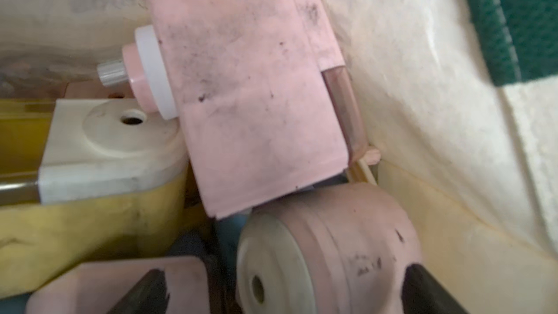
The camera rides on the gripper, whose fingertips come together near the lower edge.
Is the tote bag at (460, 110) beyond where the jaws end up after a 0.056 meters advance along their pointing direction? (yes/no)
No.
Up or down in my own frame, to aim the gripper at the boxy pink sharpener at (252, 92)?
up
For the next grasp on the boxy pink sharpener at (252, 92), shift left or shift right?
left
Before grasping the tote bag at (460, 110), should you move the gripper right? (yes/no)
Yes.
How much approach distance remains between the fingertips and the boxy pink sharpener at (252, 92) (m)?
0.032
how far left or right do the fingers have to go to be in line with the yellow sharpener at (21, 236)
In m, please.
0.092 to the left
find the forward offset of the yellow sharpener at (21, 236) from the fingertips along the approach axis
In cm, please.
1.2
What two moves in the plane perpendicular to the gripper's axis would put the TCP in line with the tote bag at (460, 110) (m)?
0.059 to the right, 0.049 up
